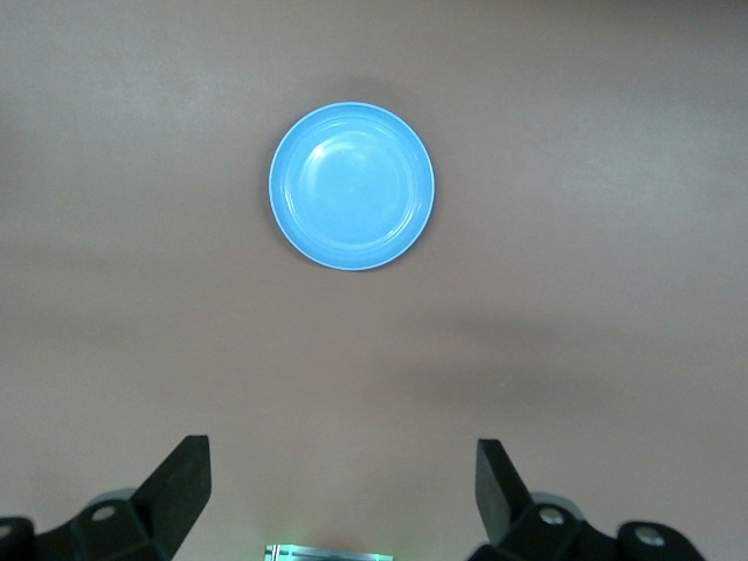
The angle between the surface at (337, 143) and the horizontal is 2 degrees.
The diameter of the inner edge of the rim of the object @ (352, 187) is 18.4 cm.
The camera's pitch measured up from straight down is 12 degrees.
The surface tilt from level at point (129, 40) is 0 degrees.
